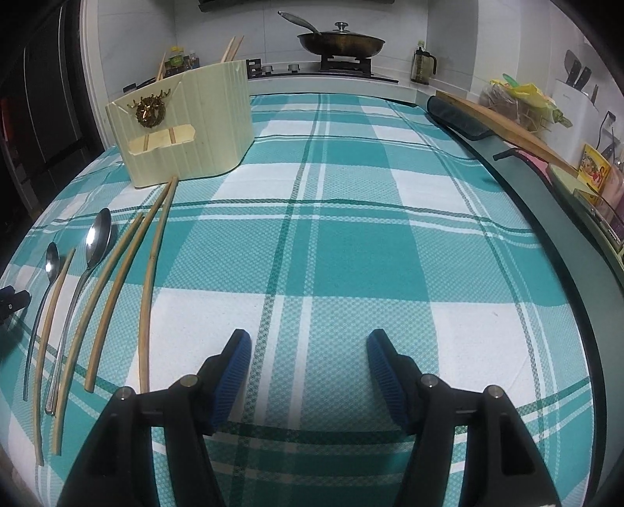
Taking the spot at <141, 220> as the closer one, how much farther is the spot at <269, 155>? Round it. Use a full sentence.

How much farther the spot at <269, 155> is than the spot at <141, 220> from the camera: 7 cm.

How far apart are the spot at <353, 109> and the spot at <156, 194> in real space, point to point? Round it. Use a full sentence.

Measured point to point, the spot at <353, 109> and the spot at <156, 194> are 42 cm apart.

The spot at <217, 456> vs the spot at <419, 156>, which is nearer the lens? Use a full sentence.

Of the spot at <217, 456> and the spot at <419, 156>, the camera is closer to the spot at <217, 456>.

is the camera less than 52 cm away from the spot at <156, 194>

Yes.

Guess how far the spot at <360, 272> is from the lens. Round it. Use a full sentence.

Looking through the camera, the spot at <360, 272> is about 15 cm away.

